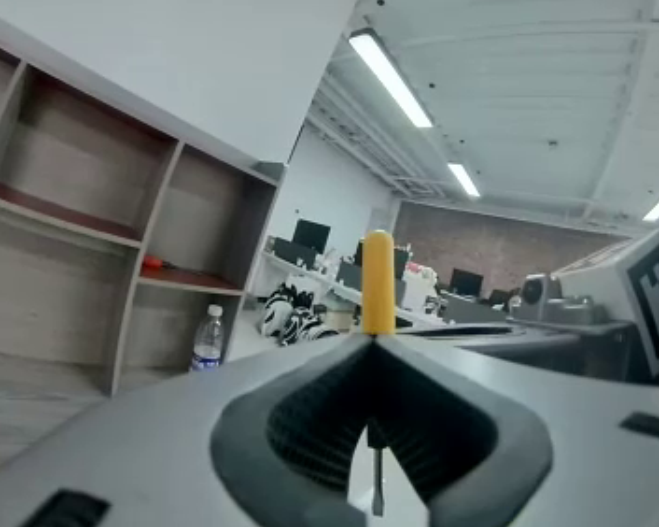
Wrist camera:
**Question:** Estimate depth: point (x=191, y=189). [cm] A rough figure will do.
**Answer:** 63cm.

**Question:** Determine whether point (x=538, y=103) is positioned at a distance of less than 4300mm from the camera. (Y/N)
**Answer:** Y.

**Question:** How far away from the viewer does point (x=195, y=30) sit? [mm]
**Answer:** 506mm.

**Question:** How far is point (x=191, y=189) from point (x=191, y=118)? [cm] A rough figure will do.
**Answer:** 17cm.

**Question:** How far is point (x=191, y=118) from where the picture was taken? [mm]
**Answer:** 588mm.

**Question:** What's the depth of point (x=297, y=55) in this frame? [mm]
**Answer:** 724mm.

